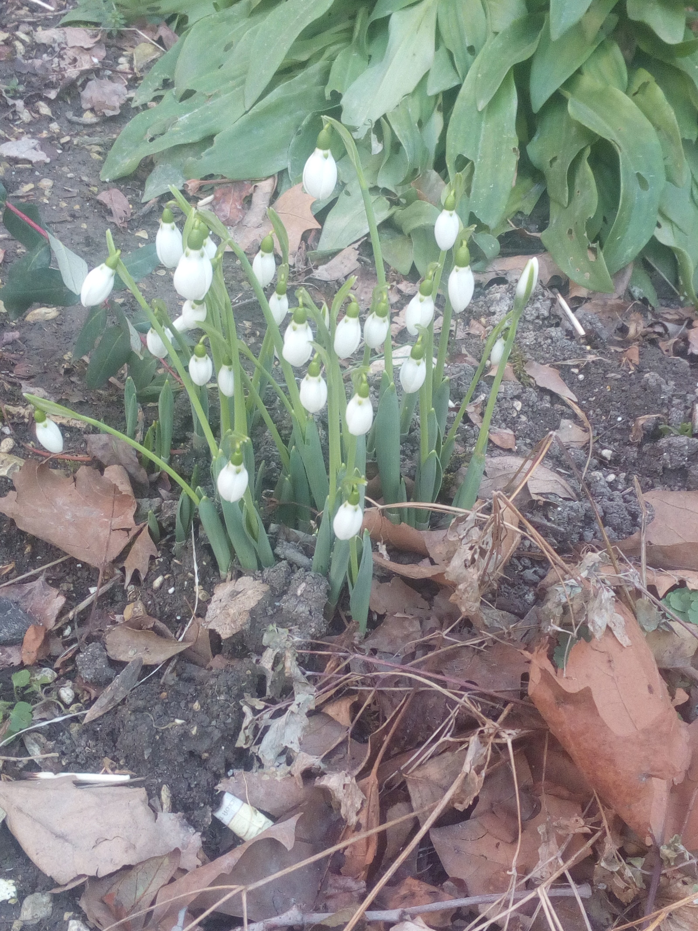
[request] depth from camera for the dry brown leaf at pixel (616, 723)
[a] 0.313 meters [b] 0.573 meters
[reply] [a] 0.313 meters
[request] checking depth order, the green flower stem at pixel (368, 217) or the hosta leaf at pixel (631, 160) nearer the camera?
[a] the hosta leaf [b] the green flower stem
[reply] [b] the green flower stem
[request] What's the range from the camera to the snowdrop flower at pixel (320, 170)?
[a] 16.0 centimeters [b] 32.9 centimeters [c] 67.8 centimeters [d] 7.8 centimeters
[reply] [b] 32.9 centimeters
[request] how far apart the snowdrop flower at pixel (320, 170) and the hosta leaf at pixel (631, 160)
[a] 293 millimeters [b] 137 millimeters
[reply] [a] 293 millimeters
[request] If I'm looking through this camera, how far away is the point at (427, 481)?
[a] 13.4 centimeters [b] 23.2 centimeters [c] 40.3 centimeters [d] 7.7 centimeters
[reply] [c] 40.3 centimeters
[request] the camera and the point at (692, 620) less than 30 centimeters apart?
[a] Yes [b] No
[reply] [b] No
